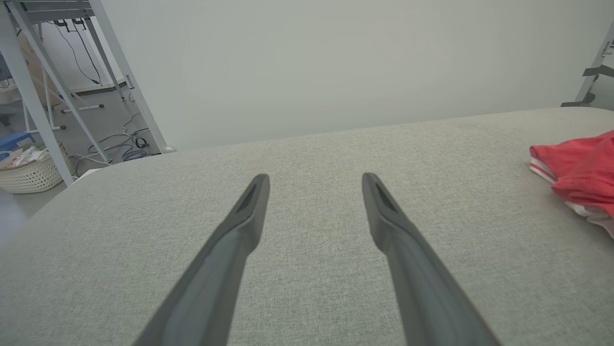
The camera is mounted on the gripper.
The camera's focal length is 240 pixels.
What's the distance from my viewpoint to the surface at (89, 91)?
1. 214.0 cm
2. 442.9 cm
1
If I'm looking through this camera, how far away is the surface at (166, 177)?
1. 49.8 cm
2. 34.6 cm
2
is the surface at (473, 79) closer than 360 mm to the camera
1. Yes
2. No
2
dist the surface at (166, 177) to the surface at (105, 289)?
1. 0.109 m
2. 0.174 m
2
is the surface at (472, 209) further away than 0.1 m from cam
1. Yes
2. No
1
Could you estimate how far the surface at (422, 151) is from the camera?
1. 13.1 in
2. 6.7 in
1
